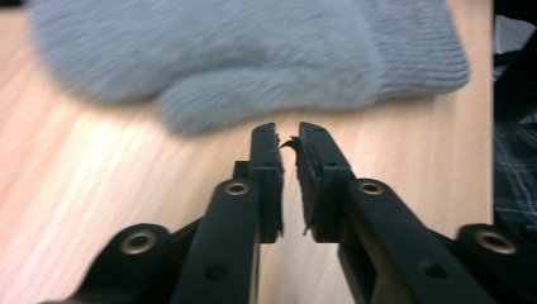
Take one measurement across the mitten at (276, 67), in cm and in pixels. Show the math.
True size ≈ 23.0 cm
Edges: (47, 67), (467, 67)
Size in the image = 467 − 47 = 420 px
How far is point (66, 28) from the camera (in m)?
0.138
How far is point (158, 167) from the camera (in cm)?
13.1
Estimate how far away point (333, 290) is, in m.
0.122
